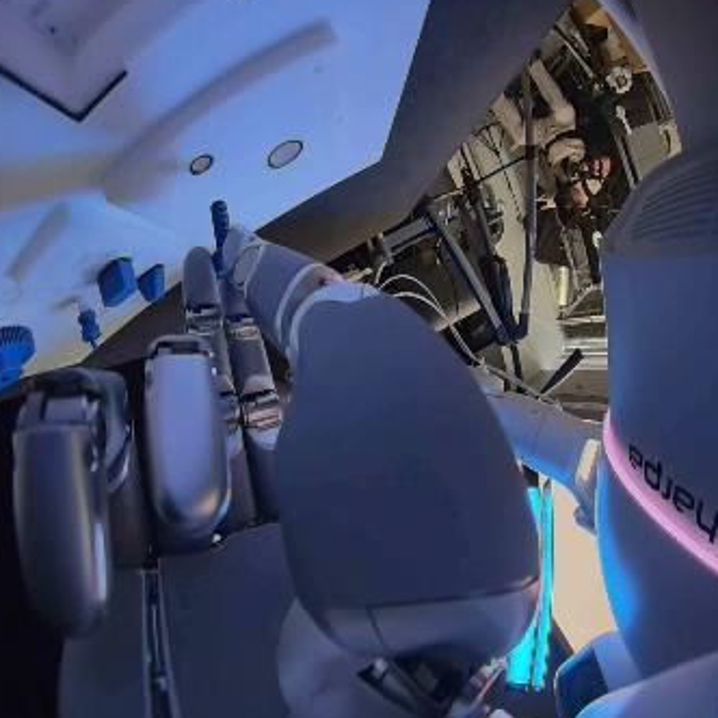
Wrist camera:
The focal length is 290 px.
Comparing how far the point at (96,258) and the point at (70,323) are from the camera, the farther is the point at (70,323).
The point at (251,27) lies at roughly 6.7 centimeters from the camera.
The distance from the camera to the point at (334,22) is 8.5 centimeters.
